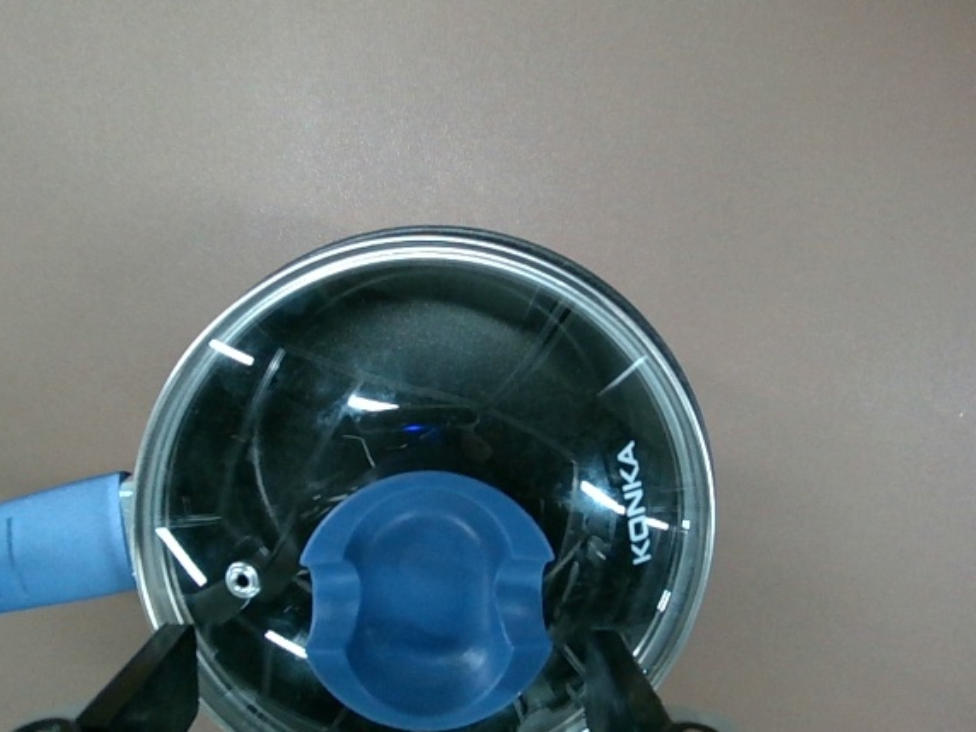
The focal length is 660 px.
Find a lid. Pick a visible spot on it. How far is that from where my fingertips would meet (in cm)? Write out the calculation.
Where the fingertips would meet: at (393, 641), depth ≈ 16.4 cm
Lid: at (466, 357), depth ≈ 18.6 cm
Ahead = object depth − fingertip depth = 18.6 − 16.4 = 2.2 cm
Right of the fingertips ≈ 1.9 cm
Down from the fingertips ≈ -7.2 cm
Distance = √(ahead² + right² + down²) = √(2.2² + 1.9² + (-7.2)²) = 7.8 cm
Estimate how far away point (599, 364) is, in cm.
18.2
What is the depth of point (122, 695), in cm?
11.8
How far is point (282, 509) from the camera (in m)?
0.187
